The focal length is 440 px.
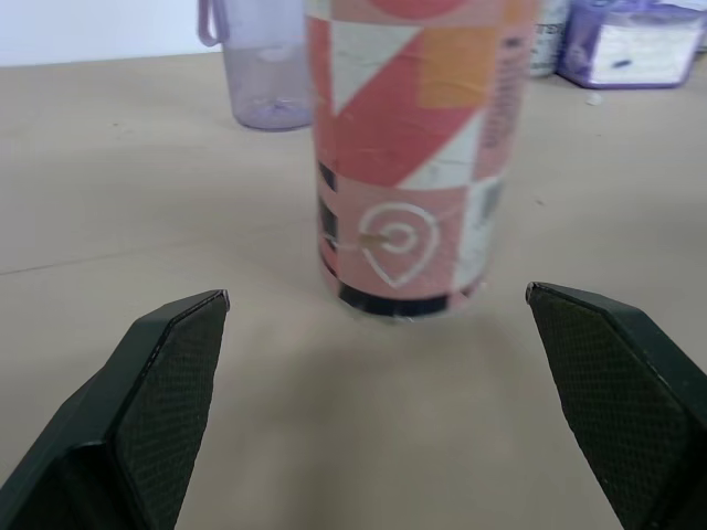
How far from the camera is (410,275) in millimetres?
142

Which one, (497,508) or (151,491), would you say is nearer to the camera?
(151,491)

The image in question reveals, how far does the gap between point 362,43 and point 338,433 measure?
9.8cm

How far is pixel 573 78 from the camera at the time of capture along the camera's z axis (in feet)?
1.264

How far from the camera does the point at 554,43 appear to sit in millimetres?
381

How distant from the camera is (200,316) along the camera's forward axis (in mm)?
86

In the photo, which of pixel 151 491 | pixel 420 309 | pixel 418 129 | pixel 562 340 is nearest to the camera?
pixel 151 491

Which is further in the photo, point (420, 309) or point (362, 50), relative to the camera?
point (420, 309)

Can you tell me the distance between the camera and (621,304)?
7.8cm

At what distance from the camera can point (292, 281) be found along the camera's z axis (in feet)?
0.539

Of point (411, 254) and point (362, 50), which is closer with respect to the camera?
point (362, 50)

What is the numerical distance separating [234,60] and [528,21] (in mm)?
214

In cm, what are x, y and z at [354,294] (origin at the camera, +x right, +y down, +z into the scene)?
(0.0, 1.1, 15.2)

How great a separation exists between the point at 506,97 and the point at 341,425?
0.098 meters

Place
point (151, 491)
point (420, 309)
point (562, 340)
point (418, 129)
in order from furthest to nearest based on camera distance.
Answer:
point (420, 309) → point (418, 129) → point (562, 340) → point (151, 491)

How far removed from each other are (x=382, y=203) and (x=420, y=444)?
6.6cm

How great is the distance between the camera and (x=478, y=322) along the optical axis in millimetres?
148

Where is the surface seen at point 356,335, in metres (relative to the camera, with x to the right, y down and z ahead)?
(0.001, 0.024, 0.143)

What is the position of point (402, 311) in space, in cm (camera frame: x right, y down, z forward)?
(1.7, 1.7, 15.0)

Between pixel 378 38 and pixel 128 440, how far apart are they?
96mm

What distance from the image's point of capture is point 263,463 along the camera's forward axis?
10.0 centimetres

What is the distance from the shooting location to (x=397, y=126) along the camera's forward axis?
112 millimetres

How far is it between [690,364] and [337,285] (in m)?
0.109
